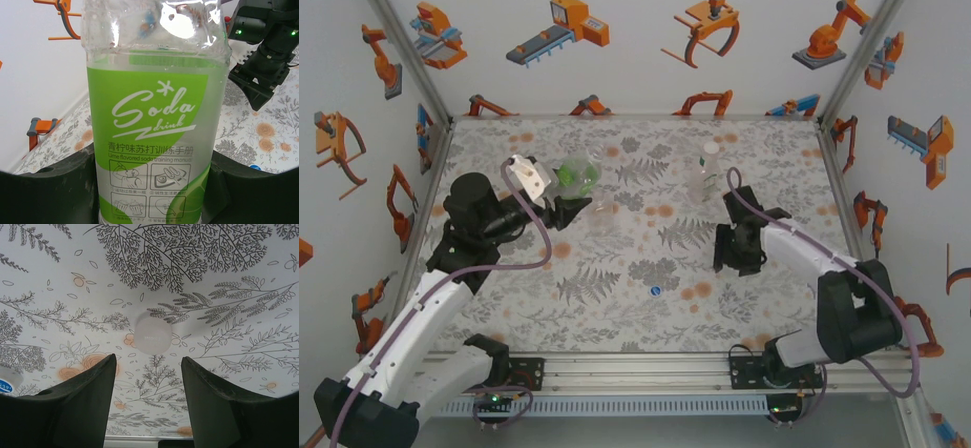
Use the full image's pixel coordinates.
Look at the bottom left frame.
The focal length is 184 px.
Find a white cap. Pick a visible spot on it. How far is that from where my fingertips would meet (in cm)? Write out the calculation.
Where the fingertips would meet: at (148, 358), depth ≈ 14.9 cm
White cap: at (153, 335), depth ≈ 16.2 cm
Ahead = object depth − fingertip depth = 16.2 − 14.9 = 1.3 cm
Right of the fingertips ≈ 0.5 cm
Down from the fingertips ≈ -2.0 cm
Straight-line distance = √(ahead² + right² + down²) = √(1.3² + 0.5² + (-2.0)²) = 2.4 cm
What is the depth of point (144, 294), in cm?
14.2
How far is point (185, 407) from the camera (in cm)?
22.5
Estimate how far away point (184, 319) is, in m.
0.15
